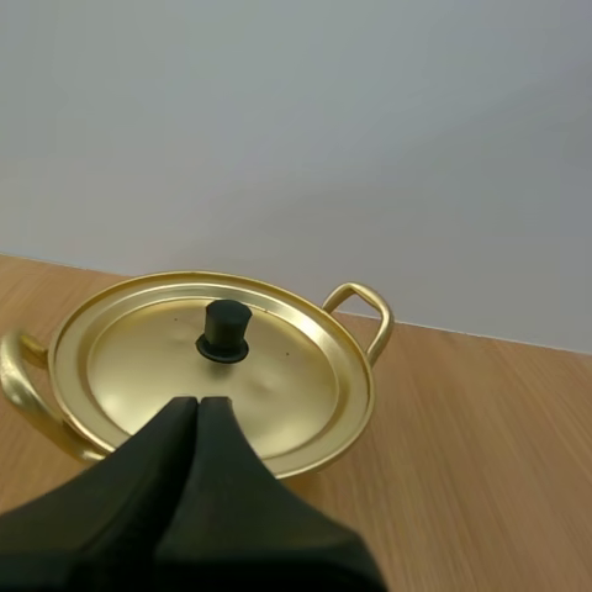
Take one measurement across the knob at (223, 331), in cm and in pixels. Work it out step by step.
Actual size ≈ 3.1 cm
Edges: (221, 363), (225, 300)
Size in pixels = √((225 - 221)² + (363 - 300)²) = 63 px
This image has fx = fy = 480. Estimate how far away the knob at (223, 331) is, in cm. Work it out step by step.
Distance from the camera = focal length · actual size / size in pixels = 480 · 3.1 / 63 = 23.6 cm
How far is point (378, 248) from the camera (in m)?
0.415
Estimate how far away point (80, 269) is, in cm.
43.5
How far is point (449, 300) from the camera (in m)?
0.436
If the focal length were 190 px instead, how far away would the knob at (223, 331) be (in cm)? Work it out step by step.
Distance from the camera = focal length · actual size / size in pixels = 190 · 3.1 / 63 = 9.3 cm
